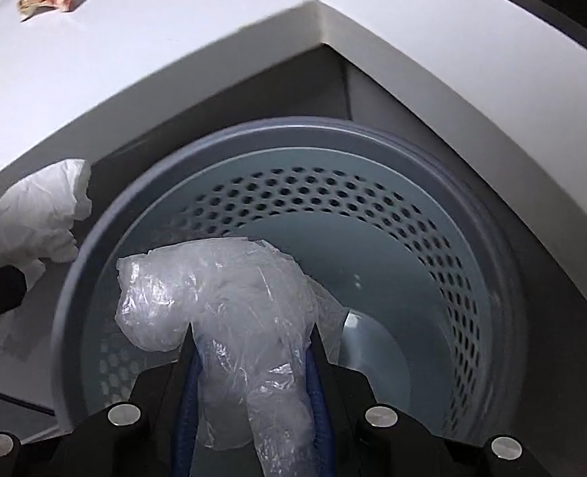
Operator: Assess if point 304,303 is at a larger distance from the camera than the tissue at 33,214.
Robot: Nope
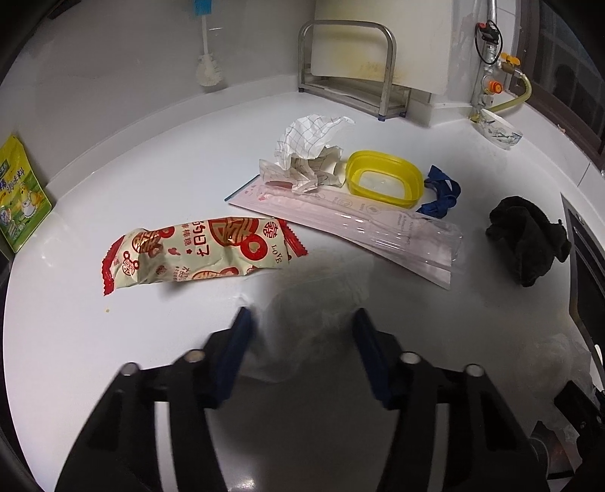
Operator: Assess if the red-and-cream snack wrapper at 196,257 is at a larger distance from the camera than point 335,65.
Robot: Nope
